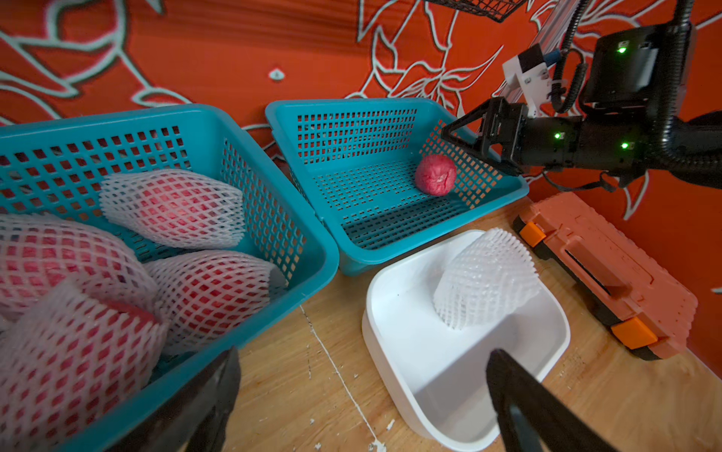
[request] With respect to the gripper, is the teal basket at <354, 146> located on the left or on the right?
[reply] Left.
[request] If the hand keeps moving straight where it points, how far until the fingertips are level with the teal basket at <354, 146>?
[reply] 0.411 m.
